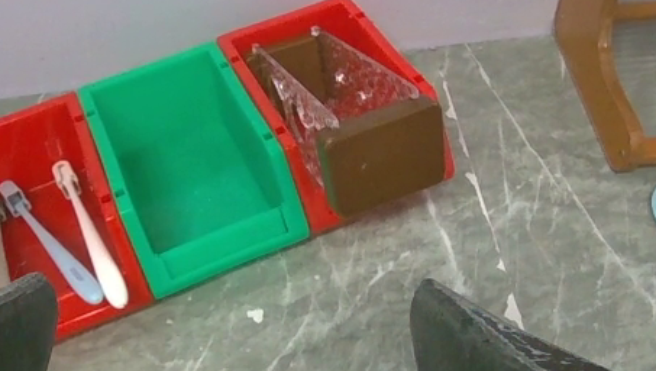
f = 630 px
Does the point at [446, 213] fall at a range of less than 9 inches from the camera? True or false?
false
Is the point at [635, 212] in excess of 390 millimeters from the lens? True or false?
true
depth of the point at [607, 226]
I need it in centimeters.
roughly 48.3 centimeters
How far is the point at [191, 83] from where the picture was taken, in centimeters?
roughly 51.8 centimeters
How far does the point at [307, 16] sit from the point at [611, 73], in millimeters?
roughly 246 millimeters
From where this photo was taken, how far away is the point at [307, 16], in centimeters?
roughly 52.9 centimeters
